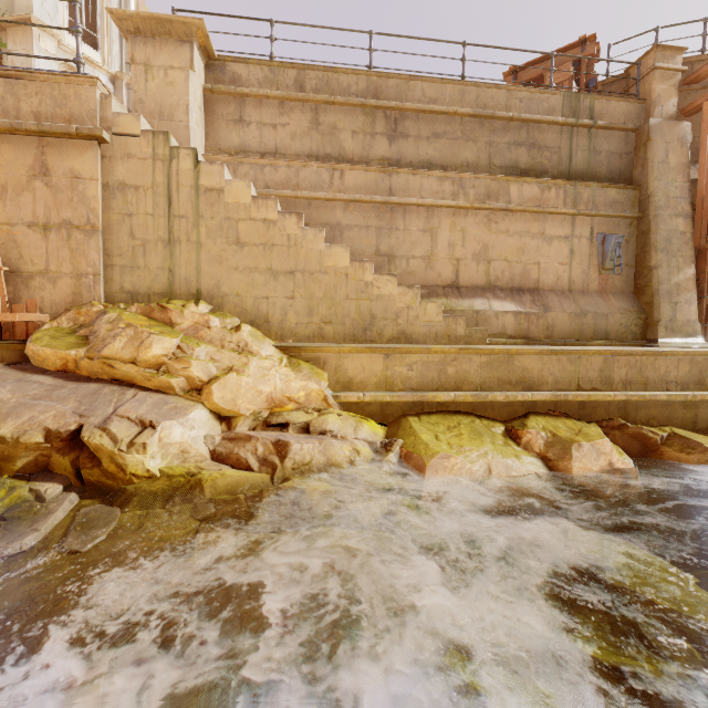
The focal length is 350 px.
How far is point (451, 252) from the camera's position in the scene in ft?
26.1

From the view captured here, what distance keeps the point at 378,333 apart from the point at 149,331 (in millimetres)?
2975

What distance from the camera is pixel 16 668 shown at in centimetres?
197

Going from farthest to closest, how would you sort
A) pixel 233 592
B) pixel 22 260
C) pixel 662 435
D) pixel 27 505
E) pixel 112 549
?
1. pixel 662 435
2. pixel 22 260
3. pixel 27 505
4. pixel 112 549
5. pixel 233 592

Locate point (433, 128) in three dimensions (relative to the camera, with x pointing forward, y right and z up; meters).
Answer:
(7.96, 1.78, 5.06)

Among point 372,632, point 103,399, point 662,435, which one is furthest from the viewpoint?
point 662,435

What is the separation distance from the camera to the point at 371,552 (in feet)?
10.3

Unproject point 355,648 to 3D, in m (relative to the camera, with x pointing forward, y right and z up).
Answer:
(2.14, 0.01, -1.79)

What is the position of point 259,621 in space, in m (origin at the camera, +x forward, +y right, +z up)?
(2.26, -0.60, -1.71)

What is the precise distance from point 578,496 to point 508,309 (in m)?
4.25

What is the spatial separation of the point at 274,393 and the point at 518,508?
333cm

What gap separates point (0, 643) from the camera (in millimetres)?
2098

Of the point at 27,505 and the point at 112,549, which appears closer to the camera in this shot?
the point at 112,549

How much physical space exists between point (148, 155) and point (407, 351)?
4.38 metres

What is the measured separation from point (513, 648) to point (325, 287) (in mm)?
4251

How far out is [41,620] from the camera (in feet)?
7.29

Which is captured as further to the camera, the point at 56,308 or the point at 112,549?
the point at 56,308

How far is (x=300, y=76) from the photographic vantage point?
7.57 metres

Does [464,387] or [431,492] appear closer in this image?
[431,492]

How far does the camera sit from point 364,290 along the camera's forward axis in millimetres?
5141

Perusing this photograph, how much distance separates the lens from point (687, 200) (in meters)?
8.19

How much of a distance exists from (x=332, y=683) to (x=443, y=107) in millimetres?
9571

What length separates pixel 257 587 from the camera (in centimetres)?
252
